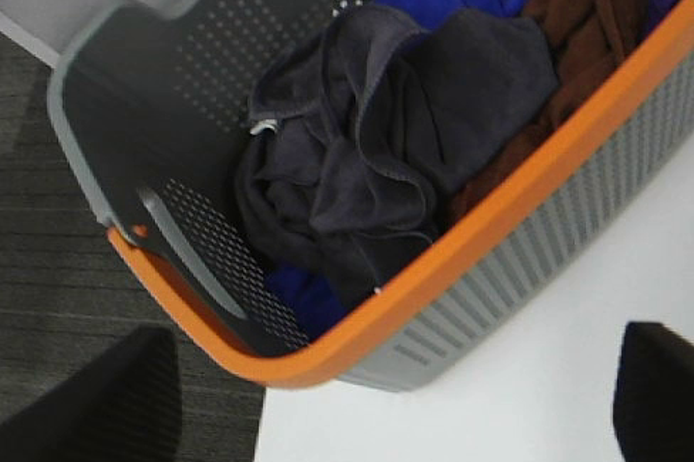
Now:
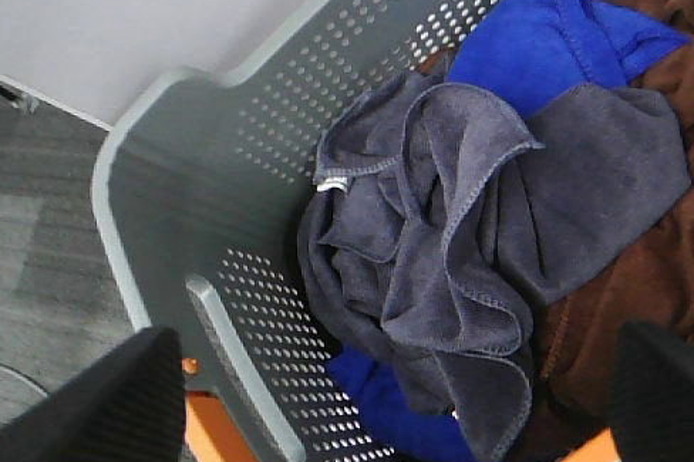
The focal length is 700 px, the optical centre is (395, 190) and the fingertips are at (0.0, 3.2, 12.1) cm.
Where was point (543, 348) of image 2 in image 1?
[448, 227]
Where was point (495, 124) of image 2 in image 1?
[394, 29]
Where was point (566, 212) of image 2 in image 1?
[459, 111]
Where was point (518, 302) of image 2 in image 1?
[422, 179]
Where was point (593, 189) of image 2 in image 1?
[479, 90]
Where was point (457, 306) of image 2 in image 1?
[371, 186]
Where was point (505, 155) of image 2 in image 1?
[400, 41]
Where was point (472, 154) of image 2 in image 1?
[377, 54]
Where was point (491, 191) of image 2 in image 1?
[396, 96]
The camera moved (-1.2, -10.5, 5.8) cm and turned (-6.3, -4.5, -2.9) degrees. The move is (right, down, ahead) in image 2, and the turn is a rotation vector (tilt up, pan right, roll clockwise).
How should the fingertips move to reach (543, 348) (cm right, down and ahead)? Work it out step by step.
Same point in image 1: (448, 227)
Lens distortion: small
Corrected for the turn = (448, 227) rotated by (6.3, 4.5, 2.9) degrees = (504, 154)
Disparity in y = 154 - 348 = -194 px
Pixels from centre = 154 - 190 = -36 px
Depth = (focal length * move down - pixels from centre * move ahead) / disparity = (700 * (-10.5) - (-36) * 5.8) / (-194) = (-7350 - (-208.8)) / (-194) = -7141.2 / (-194) = 36.8 cm
Right of the camera = (x - centre x) * depth / focal length = (543 - 395) * 36.8 / 700 = 7.8 cm
Down from the camera = (y - centre y) * depth / focal length = (348 - 190) * 36.8 / 700 = 8.3 cm
Offset = (right, down, depth) - fingertips = (7.8, 8.3, 36.8) - (0.0, 3.2, 12.1) = (7.8, 5.1, 24.7) cm
Would closing now pinch that exact spot? no
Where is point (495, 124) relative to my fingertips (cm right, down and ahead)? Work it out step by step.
Same point in image 1: (394, 29)
Lens distortion: small
Corrected for the turn = (394, 29) rotated by (6.3, 4.5, 2.9) degrees = (460, -54)
Disparity in y = -54 - 124 = -178 px
Pixels from centre = -54 - 190 = -244 px
Depth = (focal length * move down - pixels from centre * move ahead) / disparity = (700 * (-10.5) - (-244) * 5.8) / (-178) = (-7350 - (-1415.2)) / (-178) = -5934.8 / (-178) = 33.3 cm
Right of the camera = (x - centre x) * depth / focal length = (495 - 395) * 33.3 / 700 = 4.8 cm
Down from the camera = (y - centre y) * depth / focal length = (124 - 190) * 33.3 / 700 = -3.1 cm
Offset = (right, down, depth) - fingertips = (4.8, -3.1, 33.3) - (0.0, 3.2, 12.1) = (4.8, -6.3, 21.2) cm
Would closing now pinch that exact spot? no
